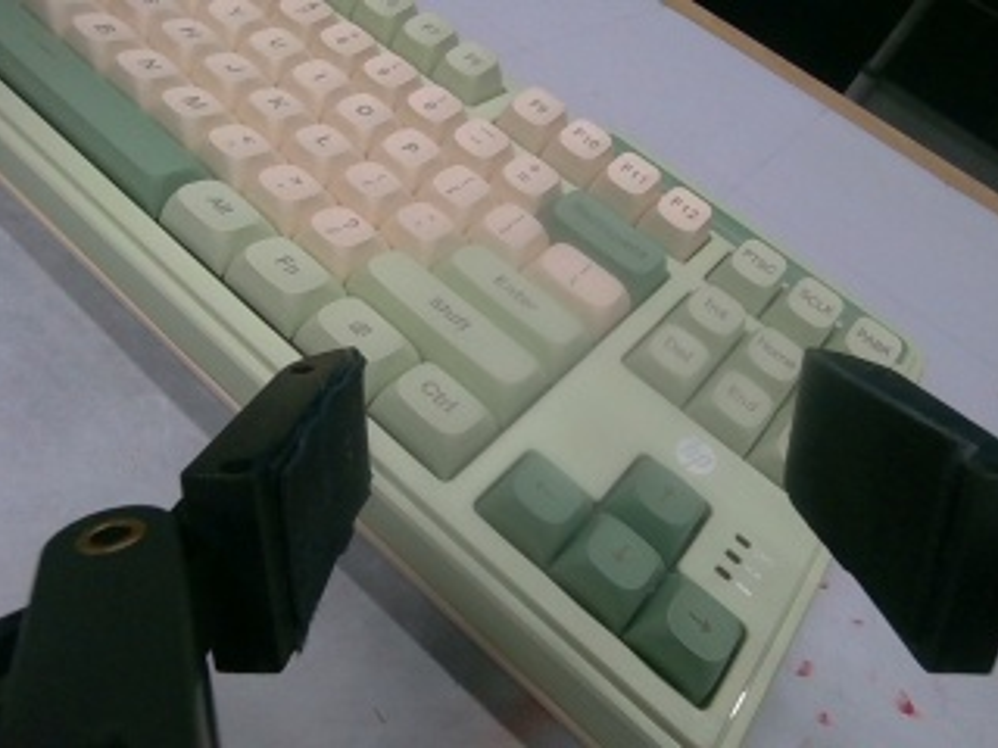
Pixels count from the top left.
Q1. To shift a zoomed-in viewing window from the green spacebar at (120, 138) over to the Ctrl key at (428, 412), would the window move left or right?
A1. right

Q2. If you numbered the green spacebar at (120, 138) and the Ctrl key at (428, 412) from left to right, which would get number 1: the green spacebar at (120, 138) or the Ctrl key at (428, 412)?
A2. the green spacebar

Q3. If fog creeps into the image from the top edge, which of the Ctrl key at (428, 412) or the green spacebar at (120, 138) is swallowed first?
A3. the green spacebar

